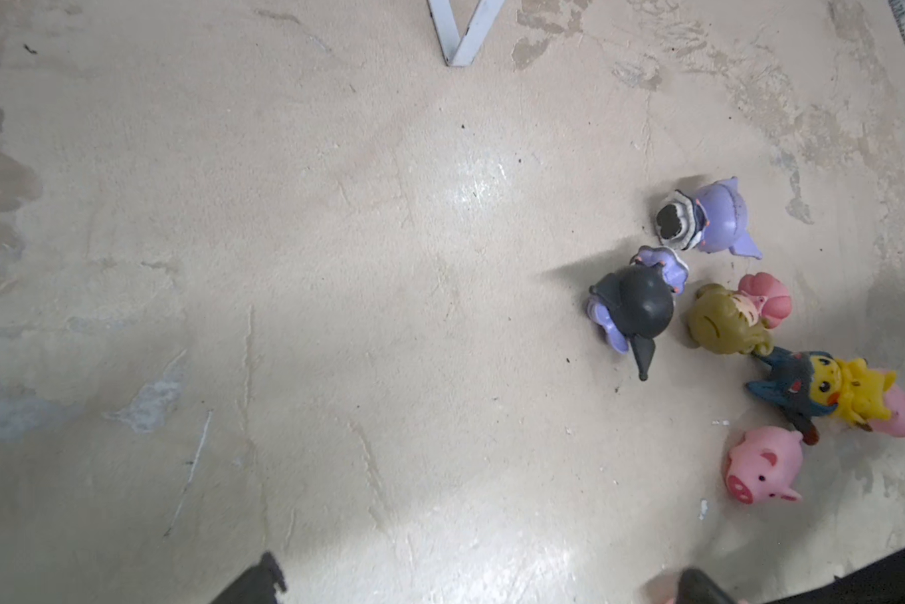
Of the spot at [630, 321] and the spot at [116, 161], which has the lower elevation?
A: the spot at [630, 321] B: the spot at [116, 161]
B
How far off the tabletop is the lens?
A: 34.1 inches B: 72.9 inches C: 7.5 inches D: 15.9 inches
C
